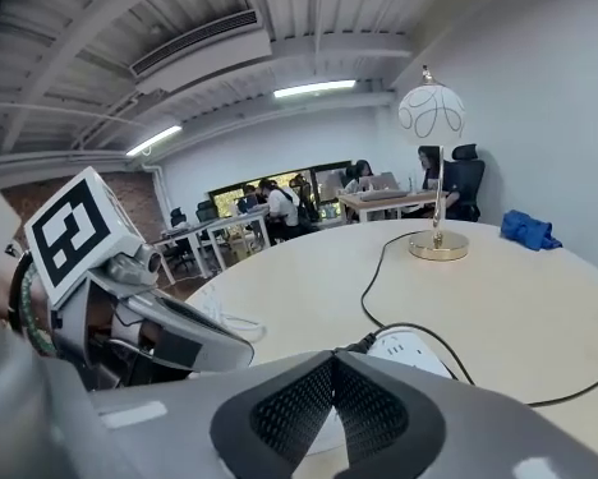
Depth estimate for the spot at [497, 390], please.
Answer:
Roughly 84 mm.
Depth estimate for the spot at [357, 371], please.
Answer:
Roughly 73 mm.
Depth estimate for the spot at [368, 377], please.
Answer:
Roughly 66 mm.
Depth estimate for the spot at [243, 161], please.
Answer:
Roughly 3951 mm.
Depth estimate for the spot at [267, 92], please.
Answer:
Roughly 3248 mm.
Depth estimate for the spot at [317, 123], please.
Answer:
Roughly 3537 mm.
